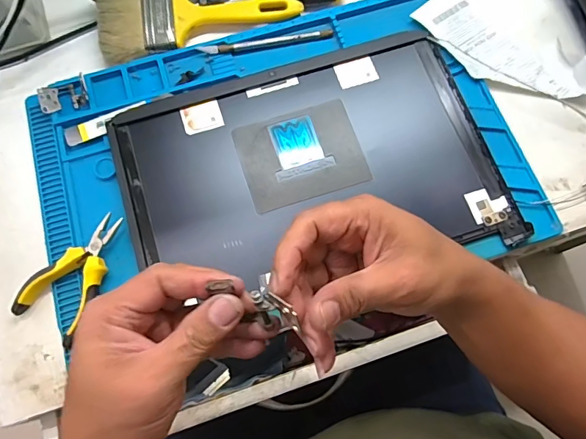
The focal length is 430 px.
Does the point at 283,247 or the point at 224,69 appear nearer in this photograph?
the point at 283,247

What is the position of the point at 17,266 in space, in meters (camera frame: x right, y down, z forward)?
(-0.269, 0.045, 0.417)

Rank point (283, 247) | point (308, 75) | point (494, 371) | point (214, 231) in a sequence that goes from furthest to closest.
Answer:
point (308, 75) → point (214, 231) → point (494, 371) → point (283, 247)

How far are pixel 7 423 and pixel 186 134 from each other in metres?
0.306

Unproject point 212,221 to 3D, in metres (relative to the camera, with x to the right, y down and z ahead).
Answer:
(-0.079, 0.002, 0.418)

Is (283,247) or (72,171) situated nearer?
(283,247)

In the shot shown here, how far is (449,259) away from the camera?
27.5cm

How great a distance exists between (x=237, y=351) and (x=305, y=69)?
12.29 inches

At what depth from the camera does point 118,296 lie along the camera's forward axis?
0.255 meters

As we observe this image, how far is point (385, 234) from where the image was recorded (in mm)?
268

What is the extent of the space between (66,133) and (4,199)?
90mm

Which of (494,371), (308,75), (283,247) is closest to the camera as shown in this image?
(283,247)

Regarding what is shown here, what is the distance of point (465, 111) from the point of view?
0.446 metres

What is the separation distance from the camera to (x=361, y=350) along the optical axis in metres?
0.406

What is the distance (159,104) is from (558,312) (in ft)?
1.342

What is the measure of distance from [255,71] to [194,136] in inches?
3.96

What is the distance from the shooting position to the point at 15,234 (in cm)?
43.1

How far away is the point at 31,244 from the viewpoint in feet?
1.413

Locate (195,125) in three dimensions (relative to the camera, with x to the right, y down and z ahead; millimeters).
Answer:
(-101, -97, 443)

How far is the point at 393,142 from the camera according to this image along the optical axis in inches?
17.38

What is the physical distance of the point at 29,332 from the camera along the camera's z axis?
0.396 meters

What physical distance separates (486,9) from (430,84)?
127 mm
